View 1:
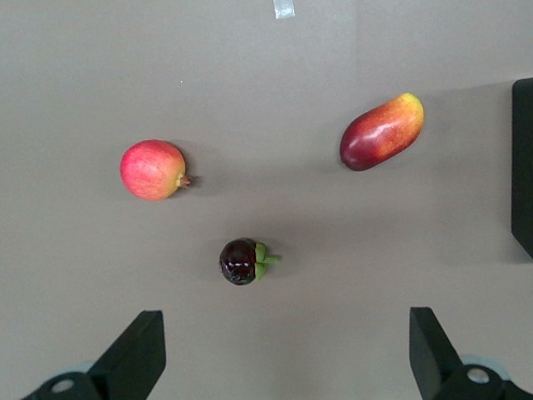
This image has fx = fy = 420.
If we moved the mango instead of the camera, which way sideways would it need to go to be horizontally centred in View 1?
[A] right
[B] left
[B] left
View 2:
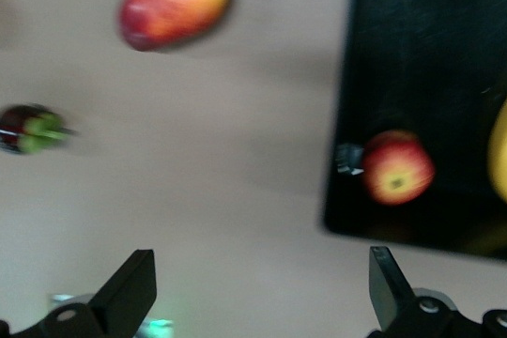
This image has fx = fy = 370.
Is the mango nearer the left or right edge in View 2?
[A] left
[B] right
[A] left
